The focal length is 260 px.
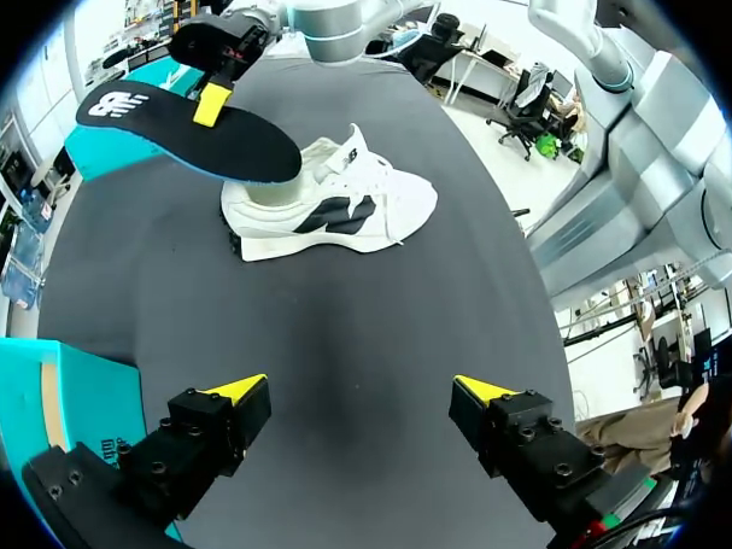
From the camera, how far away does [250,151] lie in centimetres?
20.8

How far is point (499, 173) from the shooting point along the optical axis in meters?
1.958

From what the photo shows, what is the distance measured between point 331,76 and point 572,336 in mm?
1893

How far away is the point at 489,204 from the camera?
17.92 inches

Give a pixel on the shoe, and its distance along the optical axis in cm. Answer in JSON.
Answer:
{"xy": [340, 211], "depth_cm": 27.7}

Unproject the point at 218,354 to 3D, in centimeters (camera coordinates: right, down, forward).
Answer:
(-16.4, 8.8, 24.0)

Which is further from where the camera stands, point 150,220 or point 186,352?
point 150,220

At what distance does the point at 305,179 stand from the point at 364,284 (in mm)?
146

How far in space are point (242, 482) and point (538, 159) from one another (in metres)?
3.718

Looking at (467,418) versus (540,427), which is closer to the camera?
(540,427)

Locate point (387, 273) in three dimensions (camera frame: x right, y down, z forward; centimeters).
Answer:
(2.8, -0.2, 33.3)

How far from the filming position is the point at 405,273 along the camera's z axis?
339 mm

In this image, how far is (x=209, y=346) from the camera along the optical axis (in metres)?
0.241

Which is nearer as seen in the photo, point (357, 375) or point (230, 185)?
point (230, 185)

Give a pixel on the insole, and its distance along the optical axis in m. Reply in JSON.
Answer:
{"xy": [185, 133], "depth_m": 0.151}

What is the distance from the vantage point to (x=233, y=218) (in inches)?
9.47

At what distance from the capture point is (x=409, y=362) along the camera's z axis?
0.942 ft

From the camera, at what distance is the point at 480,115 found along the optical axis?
2.568m

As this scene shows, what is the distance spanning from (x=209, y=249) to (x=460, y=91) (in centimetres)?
395.8
